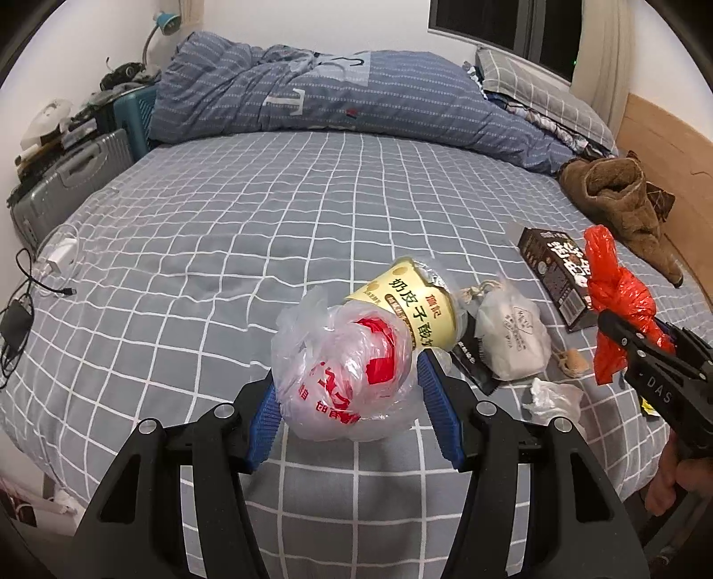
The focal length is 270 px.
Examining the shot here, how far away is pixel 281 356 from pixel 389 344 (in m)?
0.04

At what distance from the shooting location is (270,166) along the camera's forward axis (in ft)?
1.70

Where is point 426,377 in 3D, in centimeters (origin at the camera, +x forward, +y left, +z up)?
(9.5, -2.7, -3.1)

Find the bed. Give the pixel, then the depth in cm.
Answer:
[187,250], 30.0 cm

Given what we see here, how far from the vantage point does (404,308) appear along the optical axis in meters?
0.18

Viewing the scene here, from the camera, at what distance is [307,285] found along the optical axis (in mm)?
275

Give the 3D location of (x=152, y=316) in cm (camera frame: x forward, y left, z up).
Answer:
(22.3, 20.3, -2.3)

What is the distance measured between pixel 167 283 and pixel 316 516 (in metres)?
0.28

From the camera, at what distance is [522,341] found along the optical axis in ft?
0.65

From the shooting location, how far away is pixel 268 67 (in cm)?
62.7

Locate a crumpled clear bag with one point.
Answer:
(343, 379)

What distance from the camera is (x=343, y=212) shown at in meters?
0.38

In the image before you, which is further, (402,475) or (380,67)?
(380,67)

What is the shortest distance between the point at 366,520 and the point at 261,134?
0.90 meters

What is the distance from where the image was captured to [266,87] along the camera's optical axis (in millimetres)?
626

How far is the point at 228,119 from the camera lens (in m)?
0.66

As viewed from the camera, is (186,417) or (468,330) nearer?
(186,417)

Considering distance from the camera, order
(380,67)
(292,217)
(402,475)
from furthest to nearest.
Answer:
1. (380,67)
2. (292,217)
3. (402,475)

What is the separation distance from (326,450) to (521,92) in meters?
1.09
